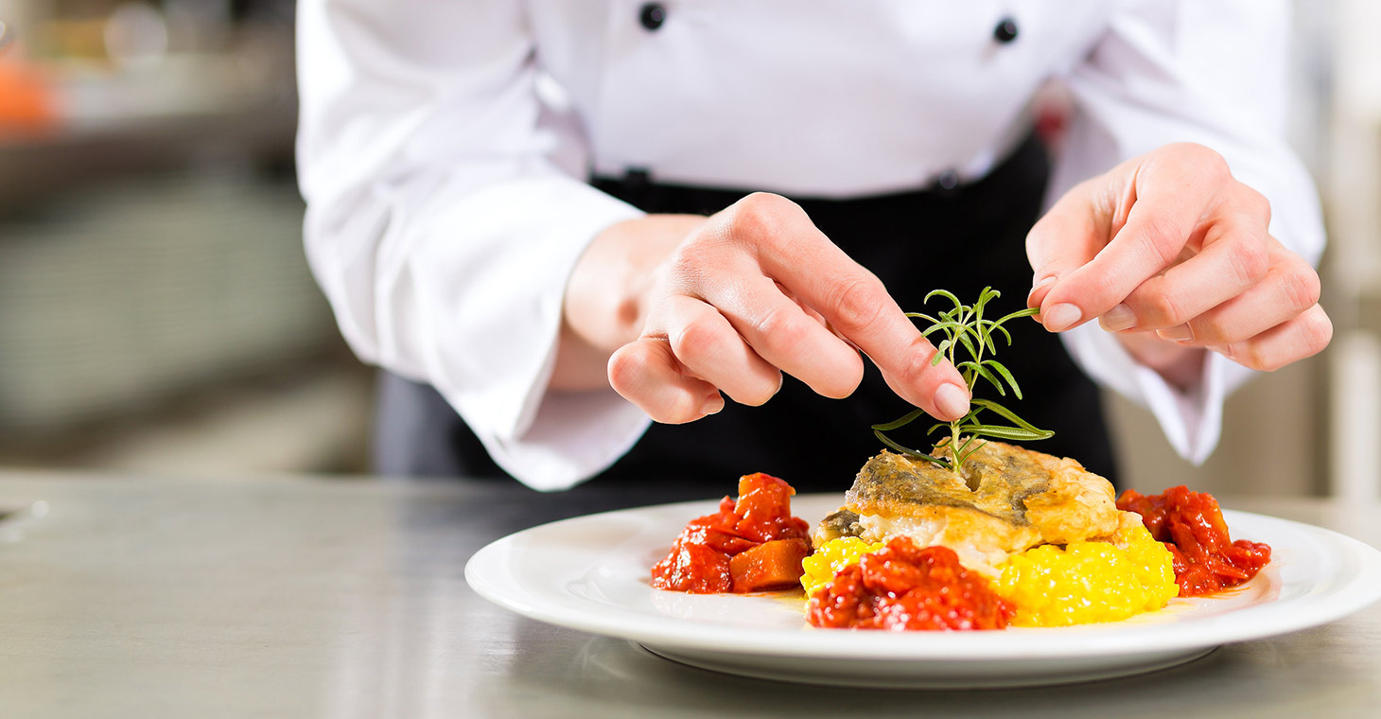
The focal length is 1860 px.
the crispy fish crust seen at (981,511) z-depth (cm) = 59.8
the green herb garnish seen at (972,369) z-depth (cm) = 62.3
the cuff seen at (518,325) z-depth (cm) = 79.5
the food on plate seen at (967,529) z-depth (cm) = 58.8
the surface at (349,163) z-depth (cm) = 89.4
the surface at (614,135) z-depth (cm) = 92.6
